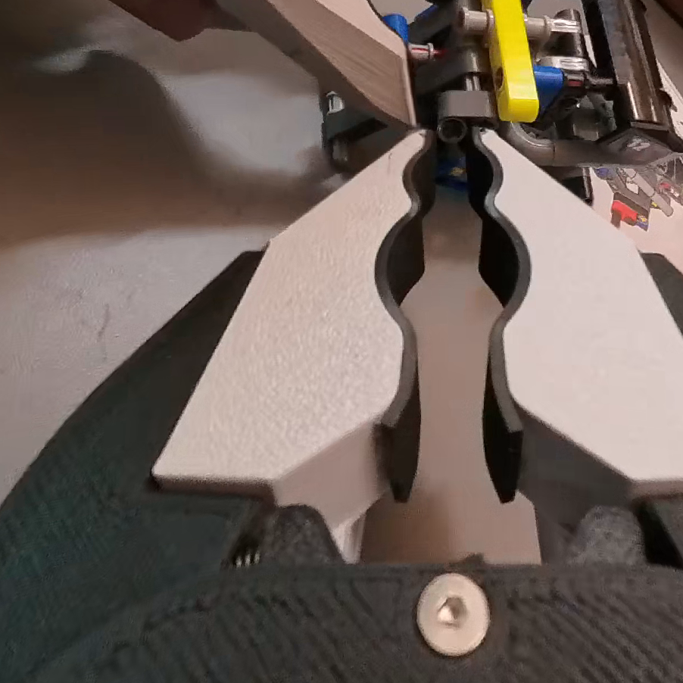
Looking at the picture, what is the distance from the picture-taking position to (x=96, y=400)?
81 mm

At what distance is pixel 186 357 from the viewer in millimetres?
84

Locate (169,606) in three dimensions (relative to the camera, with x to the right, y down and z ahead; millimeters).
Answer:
(-13, 20, 60)

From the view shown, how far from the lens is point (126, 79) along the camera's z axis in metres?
0.16

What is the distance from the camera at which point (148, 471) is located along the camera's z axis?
0.07 m

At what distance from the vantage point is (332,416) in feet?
0.25

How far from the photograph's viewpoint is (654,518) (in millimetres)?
62

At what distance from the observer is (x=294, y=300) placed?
89mm

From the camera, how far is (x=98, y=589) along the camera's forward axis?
0.07m

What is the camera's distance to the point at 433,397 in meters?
0.17
